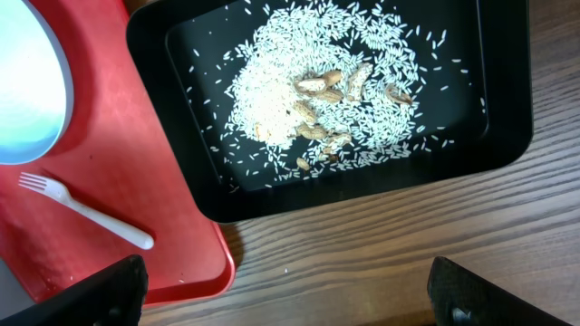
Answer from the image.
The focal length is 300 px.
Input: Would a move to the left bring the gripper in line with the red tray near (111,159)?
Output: Yes.
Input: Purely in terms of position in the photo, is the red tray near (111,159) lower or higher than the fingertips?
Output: In the photo, the red tray near (111,159) appears higher than the fingertips.
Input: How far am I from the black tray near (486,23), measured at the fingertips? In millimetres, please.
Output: The gap is 232 mm.
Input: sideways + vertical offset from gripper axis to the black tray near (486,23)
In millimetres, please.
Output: It's 145 mm right and 75 mm up.
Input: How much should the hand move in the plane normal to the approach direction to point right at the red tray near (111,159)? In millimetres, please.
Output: Shift 185 mm left and 53 mm down.
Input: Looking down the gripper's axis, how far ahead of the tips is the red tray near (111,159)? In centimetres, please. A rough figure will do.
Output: About 21 cm.
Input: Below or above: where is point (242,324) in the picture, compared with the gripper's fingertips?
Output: In the picture, point (242,324) is below the gripper's fingertips.
